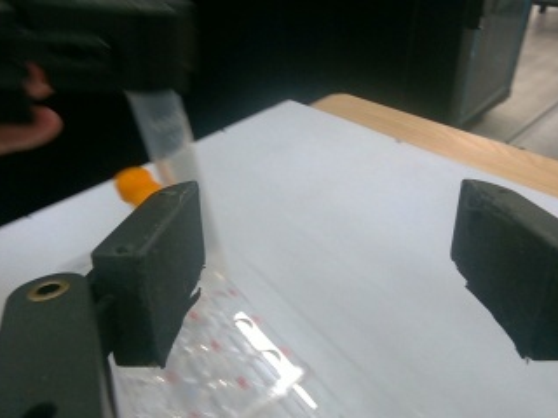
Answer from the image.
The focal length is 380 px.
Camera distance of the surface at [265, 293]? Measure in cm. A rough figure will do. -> 30cm
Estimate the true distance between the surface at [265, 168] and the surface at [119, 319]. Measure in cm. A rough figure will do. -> 37cm
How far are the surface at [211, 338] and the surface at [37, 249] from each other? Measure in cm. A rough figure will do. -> 21cm
